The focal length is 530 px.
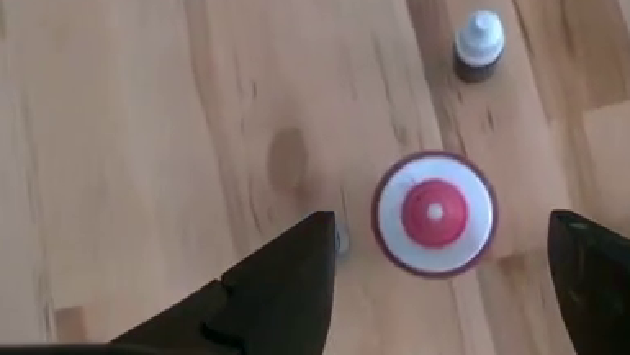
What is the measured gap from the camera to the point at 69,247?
0.250 meters

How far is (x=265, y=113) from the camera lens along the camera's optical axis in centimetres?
23.6

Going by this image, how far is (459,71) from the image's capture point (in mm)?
212

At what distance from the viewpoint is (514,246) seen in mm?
209

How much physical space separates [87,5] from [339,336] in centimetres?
18.9

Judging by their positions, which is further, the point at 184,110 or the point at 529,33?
the point at 184,110

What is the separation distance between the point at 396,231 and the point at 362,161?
103 millimetres

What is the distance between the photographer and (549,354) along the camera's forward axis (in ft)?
0.670

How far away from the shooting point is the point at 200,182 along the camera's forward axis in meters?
0.240

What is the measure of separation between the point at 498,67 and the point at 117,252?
0.598 feet

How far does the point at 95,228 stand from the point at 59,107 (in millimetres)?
58

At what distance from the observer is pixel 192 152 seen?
0.794 ft

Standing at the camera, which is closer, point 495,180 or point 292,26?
point 495,180

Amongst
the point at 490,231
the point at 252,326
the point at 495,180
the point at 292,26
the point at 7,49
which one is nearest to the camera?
the point at 252,326

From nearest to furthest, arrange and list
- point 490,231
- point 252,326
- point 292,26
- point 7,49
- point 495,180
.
point 252,326, point 490,231, point 495,180, point 292,26, point 7,49

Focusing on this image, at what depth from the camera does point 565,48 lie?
21.0 cm

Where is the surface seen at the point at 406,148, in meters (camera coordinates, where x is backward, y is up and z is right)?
(-0.222, 0.012, 0.039)

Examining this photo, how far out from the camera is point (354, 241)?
8.80 inches

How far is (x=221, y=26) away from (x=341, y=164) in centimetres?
8.4

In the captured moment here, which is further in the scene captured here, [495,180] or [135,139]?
[135,139]

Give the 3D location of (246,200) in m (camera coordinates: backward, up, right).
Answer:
(-0.235, -0.009, -0.028)

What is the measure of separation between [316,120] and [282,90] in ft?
0.067

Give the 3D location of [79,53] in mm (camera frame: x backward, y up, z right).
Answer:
(-258, 58, -107)
